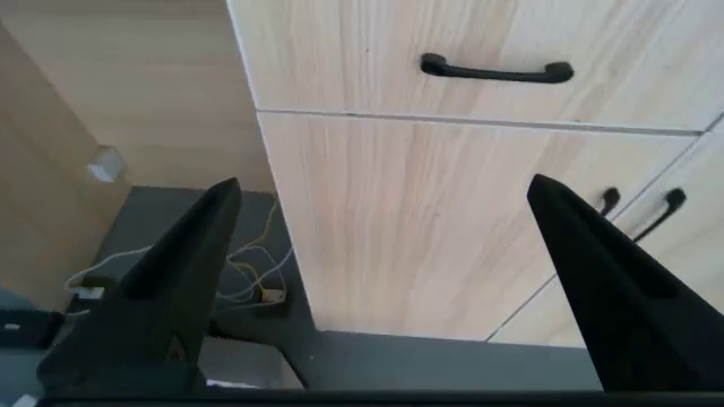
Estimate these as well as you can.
Distance of the drawer handle @ (497, 71) from the lens? Report lengths in cm.
32.9 centimeters
Tell me if point (402, 227) is nearer to the camera than 26 centimeters. Return a boolean.
false
Find the distance between the drawer handle @ (497, 71) and point (447, 230). Report lengths in cm.
33.2 centimeters
